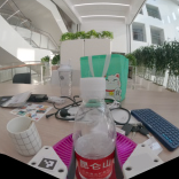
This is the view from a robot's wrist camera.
Input: Q: distance between the white cup-like container seen at <24, 138> and the black keyboard seen at <158, 129>?
Output: 14.9 inches.
Input: Pick the farther one: the black keyboard seen at <158, 129> or the point at <98, 60>.
Output: The point at <98, 60>.
Input: Can you measure the green box seen at <103, 65> to the point at <146, 65>?
Output: 150.4 inches.
